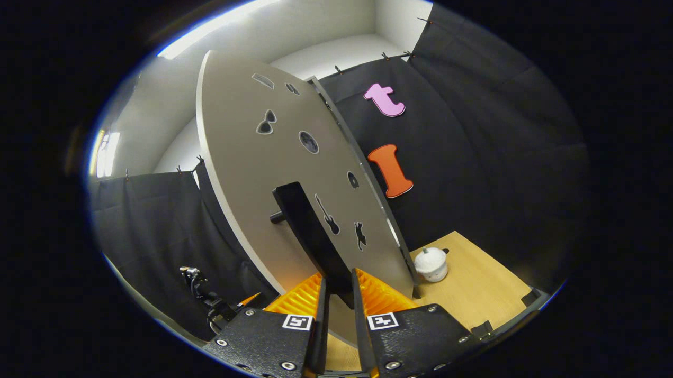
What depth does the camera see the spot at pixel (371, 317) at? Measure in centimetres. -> 6.0 centimeters
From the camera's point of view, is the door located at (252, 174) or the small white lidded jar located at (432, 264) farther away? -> The small white lidded jar
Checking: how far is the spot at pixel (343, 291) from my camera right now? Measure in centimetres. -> 12.3 centimeters
